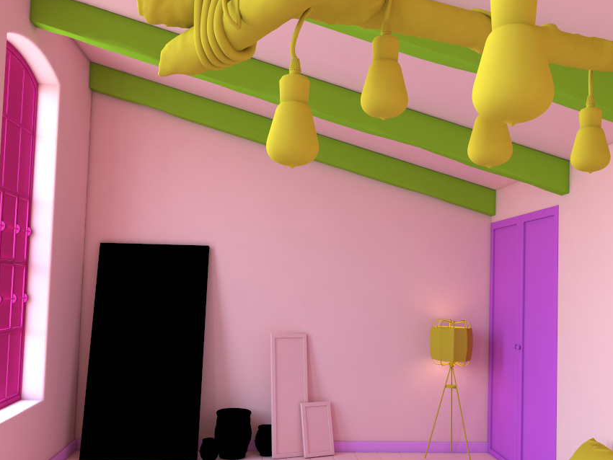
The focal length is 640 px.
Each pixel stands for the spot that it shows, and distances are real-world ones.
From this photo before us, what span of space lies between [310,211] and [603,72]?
396cm

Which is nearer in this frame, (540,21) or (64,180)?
(540,21)

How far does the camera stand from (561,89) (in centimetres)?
354

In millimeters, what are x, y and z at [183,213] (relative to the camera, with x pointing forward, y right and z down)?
(7023, -1340, -183)

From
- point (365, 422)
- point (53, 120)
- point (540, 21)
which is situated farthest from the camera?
point (365, 422)

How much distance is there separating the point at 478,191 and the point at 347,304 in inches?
76.3

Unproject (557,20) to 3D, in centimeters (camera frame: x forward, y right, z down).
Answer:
(333, 131, -109)

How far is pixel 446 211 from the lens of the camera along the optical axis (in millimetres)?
7221

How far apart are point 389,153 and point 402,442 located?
125 inches

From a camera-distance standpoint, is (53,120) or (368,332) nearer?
(53,120)

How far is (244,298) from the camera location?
22.9ft

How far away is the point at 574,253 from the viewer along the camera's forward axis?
17.2 ft

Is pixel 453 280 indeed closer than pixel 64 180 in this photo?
No

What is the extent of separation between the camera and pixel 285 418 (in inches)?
263

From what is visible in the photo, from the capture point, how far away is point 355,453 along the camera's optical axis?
269 inches

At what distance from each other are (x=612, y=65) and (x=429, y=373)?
5.76 meters

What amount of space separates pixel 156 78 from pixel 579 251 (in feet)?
14.8

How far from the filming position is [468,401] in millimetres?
7056

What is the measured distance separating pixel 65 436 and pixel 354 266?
346 centimetres

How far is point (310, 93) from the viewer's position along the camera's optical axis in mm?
5316

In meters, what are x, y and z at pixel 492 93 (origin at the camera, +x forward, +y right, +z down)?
(0.79, 0.23, -0.17)

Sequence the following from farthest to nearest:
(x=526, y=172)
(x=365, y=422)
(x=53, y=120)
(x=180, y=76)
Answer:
(x=365, y=422) → (x=180, y=76) → (x=53, y=120) → (x=526, y=172)

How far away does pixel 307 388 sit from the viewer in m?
6.85
